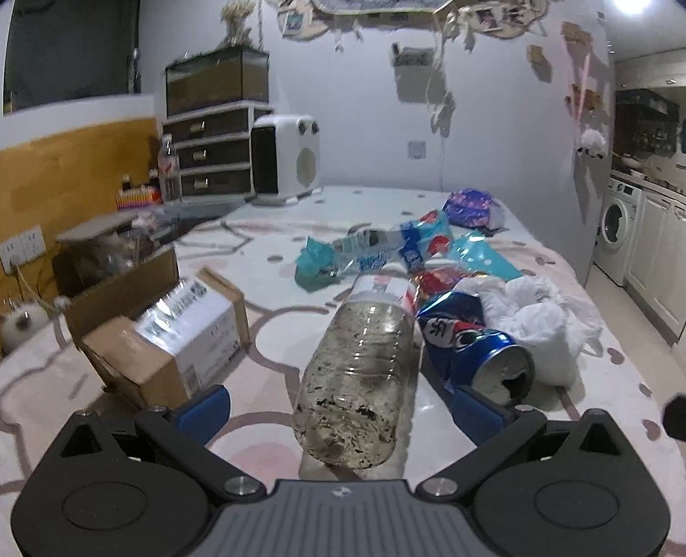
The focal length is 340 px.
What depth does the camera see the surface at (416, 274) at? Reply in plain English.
Looks like 37.4 cm.
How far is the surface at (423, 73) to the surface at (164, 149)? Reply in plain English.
Just about 82.9 cm.
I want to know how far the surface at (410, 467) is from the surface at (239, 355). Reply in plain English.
Somewhere around 17.6 cm.
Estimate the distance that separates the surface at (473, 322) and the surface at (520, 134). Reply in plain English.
The distance is about 91.5 cm.
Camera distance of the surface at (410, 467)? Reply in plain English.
The depth is 17.8 cm.
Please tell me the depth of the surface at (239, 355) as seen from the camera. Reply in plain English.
Close to 28.2 cm.
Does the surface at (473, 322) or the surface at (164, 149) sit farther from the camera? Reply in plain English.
The surface at (164, 149), it's more distant.
